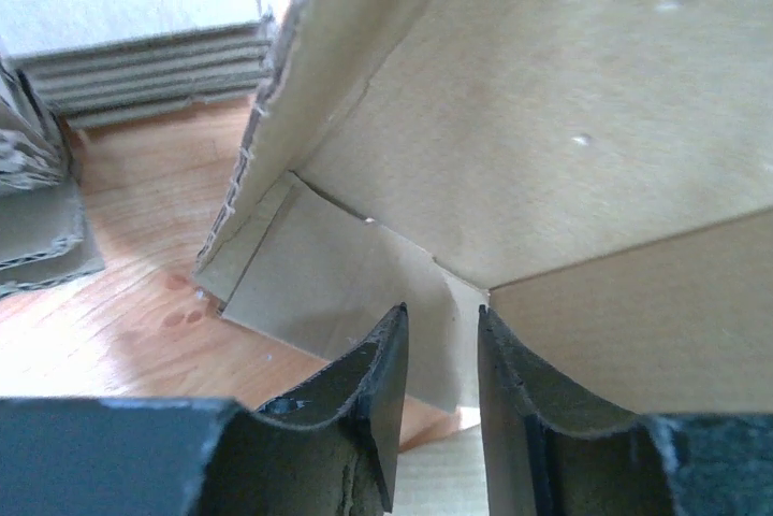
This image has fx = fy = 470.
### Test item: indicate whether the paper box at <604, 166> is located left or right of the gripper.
right

